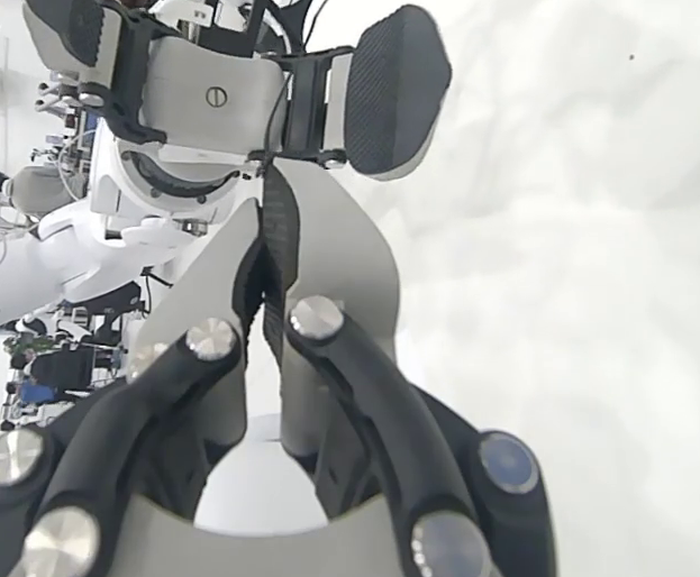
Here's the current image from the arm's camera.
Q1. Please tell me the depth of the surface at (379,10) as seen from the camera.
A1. 39.8 cm

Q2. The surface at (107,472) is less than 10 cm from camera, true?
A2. Yes

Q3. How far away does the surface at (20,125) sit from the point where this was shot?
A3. 460.5 cm

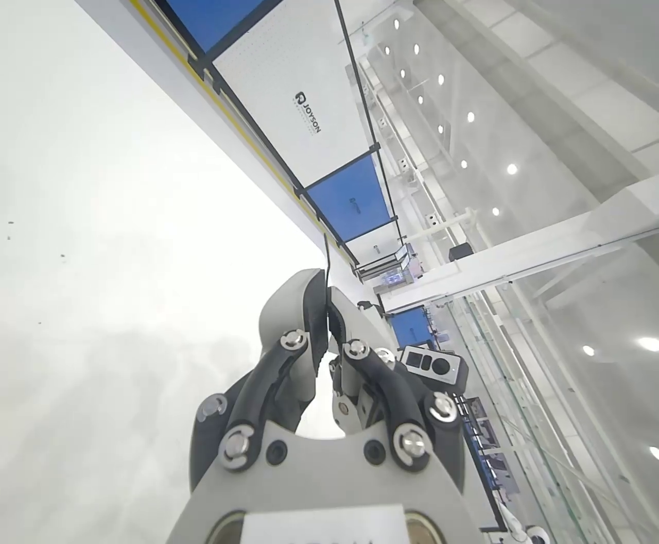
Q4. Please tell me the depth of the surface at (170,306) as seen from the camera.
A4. 22.6 cm

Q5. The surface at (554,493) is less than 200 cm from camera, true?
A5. No

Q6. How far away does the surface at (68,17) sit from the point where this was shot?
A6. 21.2 cm

